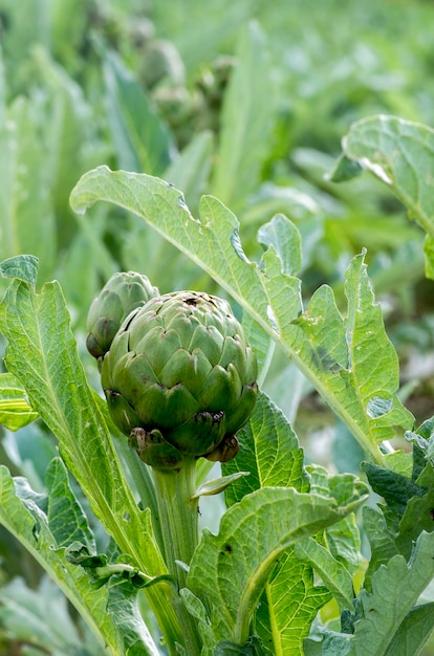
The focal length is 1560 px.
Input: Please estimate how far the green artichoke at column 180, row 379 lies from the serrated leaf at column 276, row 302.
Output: around 10.3 cm
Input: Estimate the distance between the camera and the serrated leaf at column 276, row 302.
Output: around 93.2 cm
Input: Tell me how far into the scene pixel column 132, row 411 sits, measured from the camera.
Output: around 87.8 cm
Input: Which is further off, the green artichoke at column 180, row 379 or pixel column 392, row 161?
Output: pixel column 392, row 161
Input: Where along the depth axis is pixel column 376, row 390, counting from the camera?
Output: around 92.4 cm
